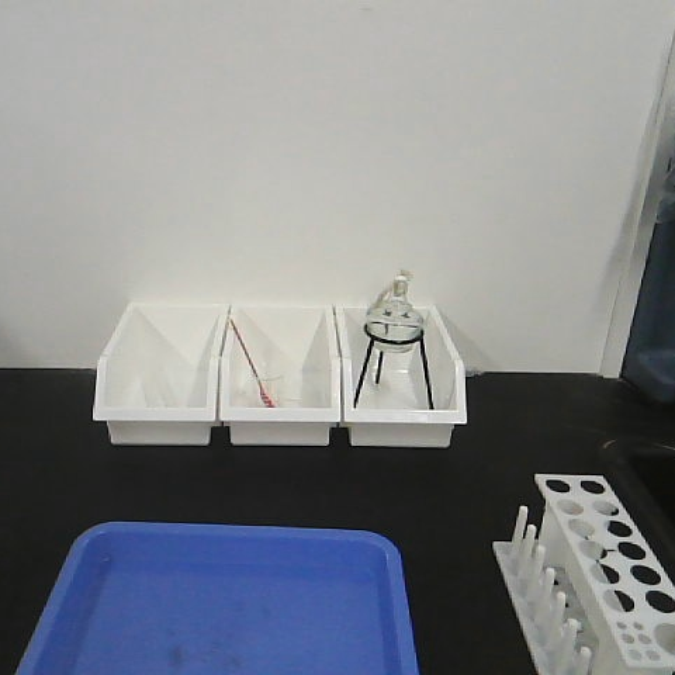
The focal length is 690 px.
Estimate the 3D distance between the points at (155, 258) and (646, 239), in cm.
70.9
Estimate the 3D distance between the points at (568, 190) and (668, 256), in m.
0.168
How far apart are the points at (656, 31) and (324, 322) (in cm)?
57.8
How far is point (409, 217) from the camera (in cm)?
99.4
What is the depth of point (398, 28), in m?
0.899
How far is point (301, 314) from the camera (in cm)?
105.0
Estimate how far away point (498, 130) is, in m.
0.950
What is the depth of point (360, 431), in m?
0.888
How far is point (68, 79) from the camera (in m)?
0.933
